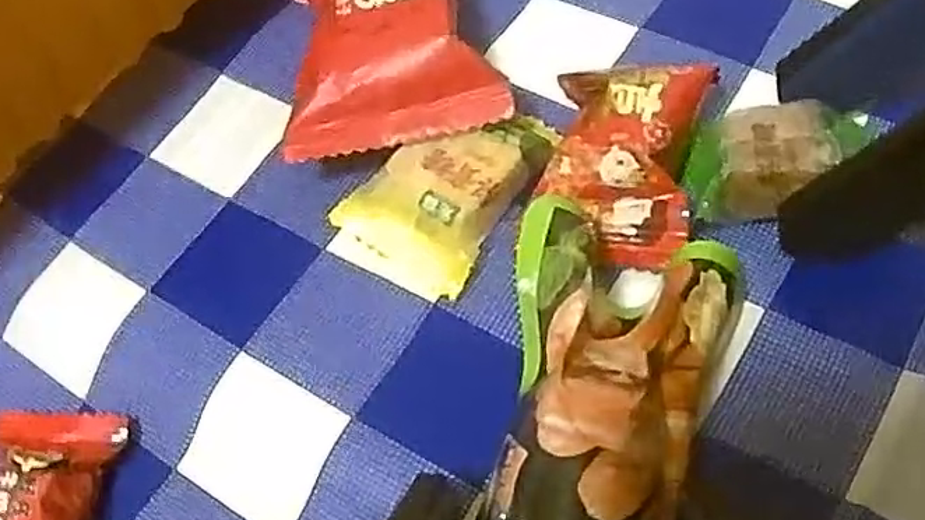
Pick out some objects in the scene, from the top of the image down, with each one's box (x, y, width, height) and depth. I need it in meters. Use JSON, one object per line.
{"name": "red candy wrapper", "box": [538, 64, 179, 204], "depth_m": 0.193}
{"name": "green candy packet", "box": [683, 101, 200, 120], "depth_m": 0.194}
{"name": "yellow candy packet", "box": [328, 116, 231, 185], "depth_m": 0.203}

